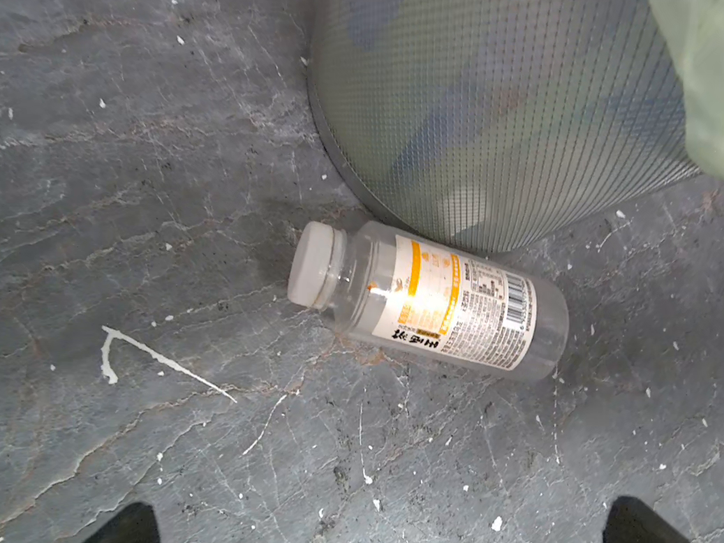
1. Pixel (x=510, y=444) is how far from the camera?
28.6 centimeters, roughly.
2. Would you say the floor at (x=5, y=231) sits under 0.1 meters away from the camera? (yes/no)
No.
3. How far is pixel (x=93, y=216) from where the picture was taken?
That's 23.8 centimeters.
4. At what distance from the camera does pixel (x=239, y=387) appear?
Roughly 24.1 centimeters.
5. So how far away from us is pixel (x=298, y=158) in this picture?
I'd say 28.3 centimeters.
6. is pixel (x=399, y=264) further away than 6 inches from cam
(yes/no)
Yes.
